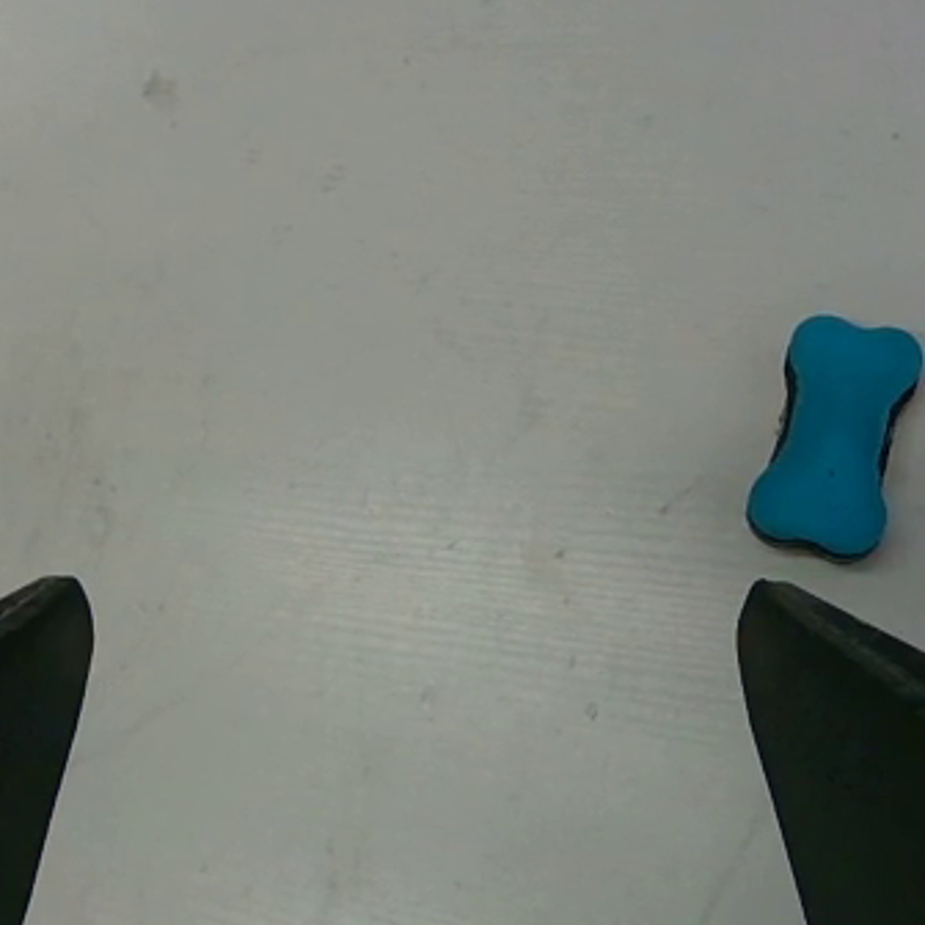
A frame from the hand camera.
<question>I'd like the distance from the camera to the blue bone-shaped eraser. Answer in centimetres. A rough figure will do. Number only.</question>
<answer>32</answer>
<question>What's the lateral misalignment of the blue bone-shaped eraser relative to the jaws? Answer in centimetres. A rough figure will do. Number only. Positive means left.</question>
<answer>-13</answer>
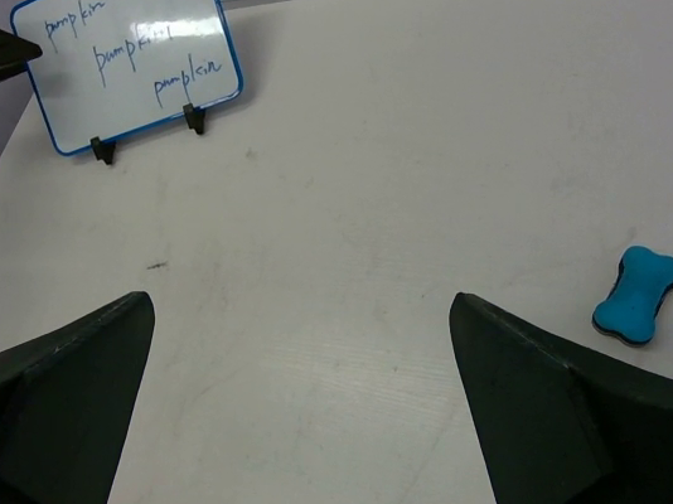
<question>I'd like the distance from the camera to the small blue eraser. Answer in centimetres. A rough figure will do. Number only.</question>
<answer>36</answer>
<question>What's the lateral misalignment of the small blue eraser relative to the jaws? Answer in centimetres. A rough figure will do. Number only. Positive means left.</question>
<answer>-26</answer>
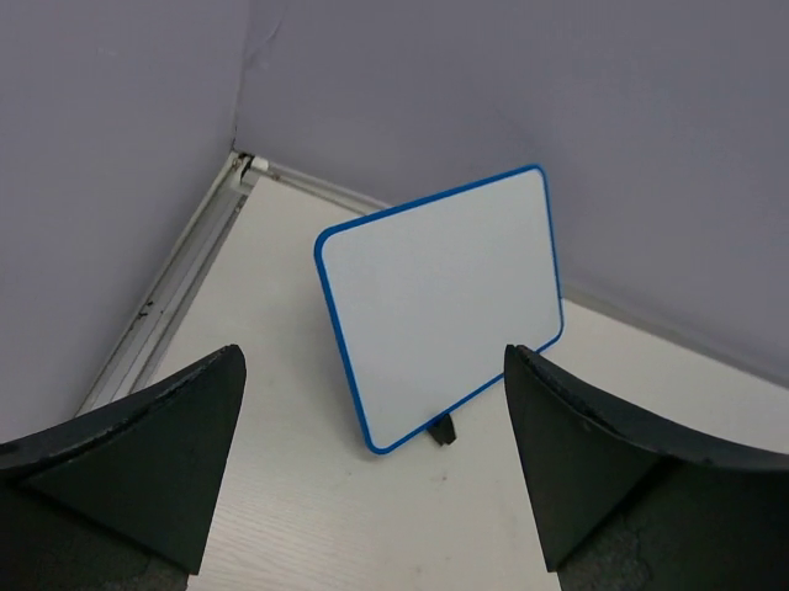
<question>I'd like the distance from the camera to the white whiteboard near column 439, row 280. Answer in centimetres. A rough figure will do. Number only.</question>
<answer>46</answer>
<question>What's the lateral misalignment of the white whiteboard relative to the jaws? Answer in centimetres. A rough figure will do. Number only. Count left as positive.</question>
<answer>-5</answer>
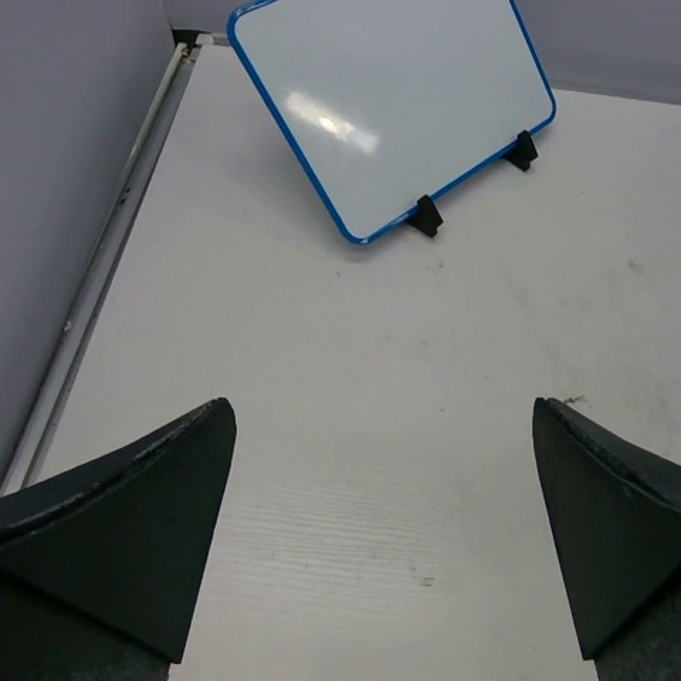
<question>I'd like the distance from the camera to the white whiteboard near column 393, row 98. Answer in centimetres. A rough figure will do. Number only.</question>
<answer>51</answer>
